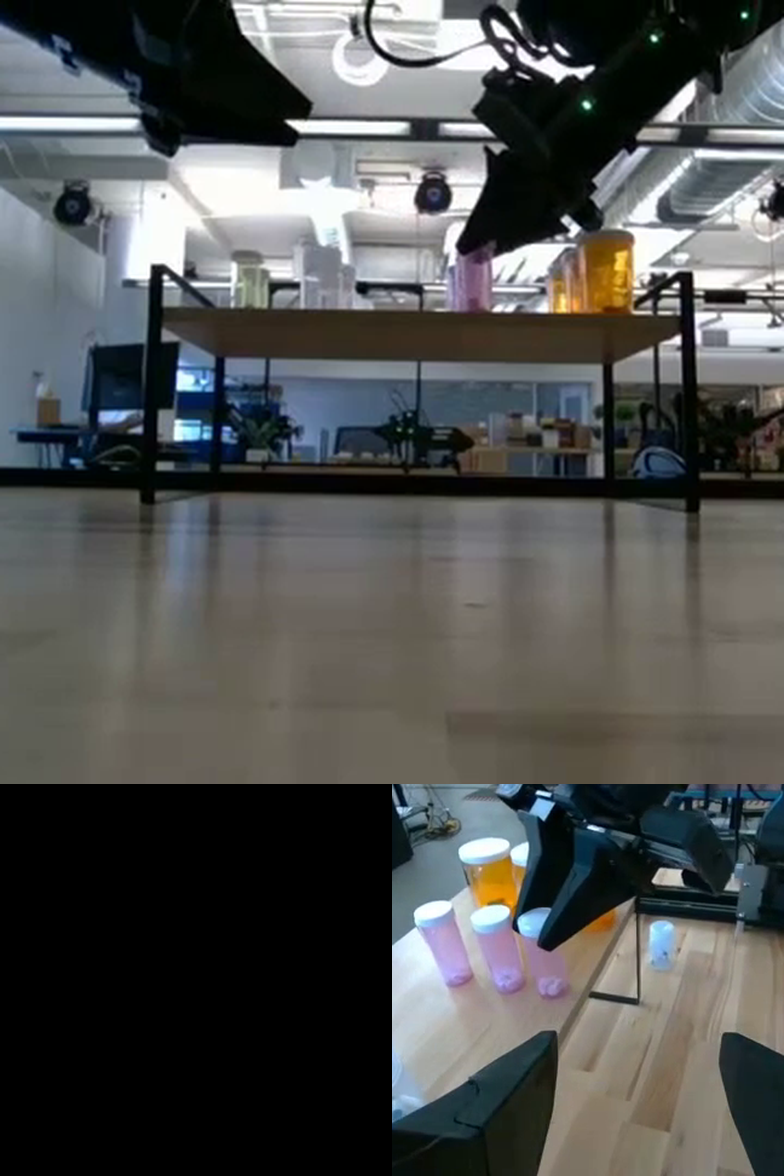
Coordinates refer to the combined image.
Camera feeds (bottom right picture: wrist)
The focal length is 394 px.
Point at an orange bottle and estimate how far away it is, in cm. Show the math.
Pixel: (490, 877)
Edge pixels: (466, 878), (512, 870)
Size in the image = √((512 − 466)² + (878 − 870)²) = 47 px
Actual size ≈ 4.3 cm
Depth = focal length × actual size ÷ size in the image = 394 × 4.3 ÷ 47 = 36.0 cm
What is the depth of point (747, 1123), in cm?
9.1
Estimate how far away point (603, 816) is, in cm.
24.2
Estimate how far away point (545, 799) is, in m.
0.254
